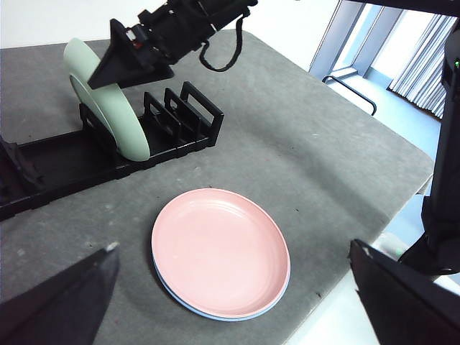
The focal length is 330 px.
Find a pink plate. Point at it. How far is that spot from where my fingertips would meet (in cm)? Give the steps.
Where the fingertips would meet: at (238, 251), depth ≈ 12.3 cm
Pink plate: at (219, 249), depth ≈ 48.6 cm
Forward = object depth - fingertip depth = 48.6 - 12.3 = 36.3 cm
Right of the fingertips ≈ -2.5 cm
Down from the fingertips ≈ 8.5 cm
Total distance = √(forward² + right² + down²) = √(36.3² + (-2.5)² + 8.5²) = 37.4 cm
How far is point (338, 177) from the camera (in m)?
0.71
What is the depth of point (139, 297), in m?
0.41
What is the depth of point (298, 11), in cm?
140.8
